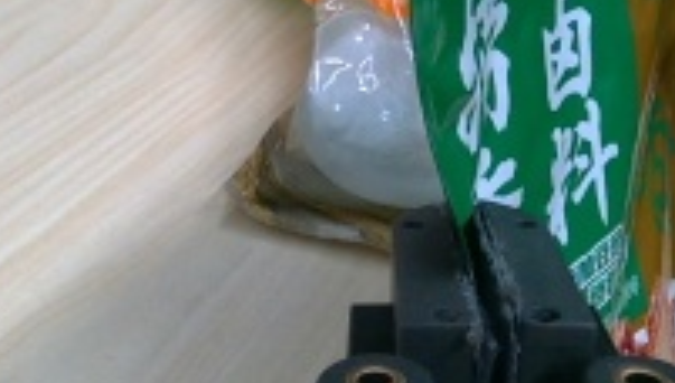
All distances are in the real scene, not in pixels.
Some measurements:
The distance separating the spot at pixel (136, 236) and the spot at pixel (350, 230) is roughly 7.5 centimetres.
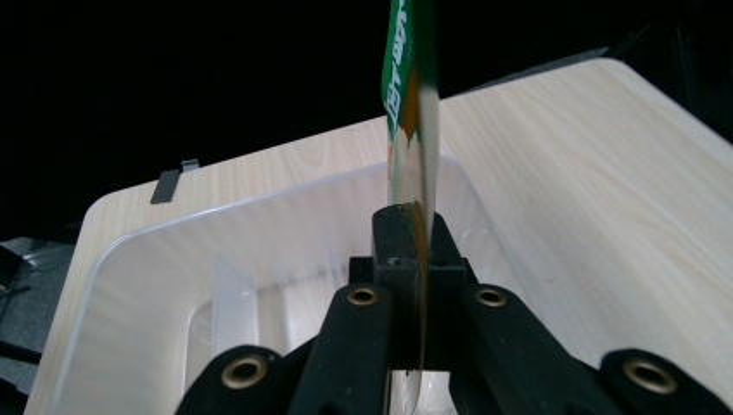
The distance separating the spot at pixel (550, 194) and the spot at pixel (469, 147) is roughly 8.9 centimetres.
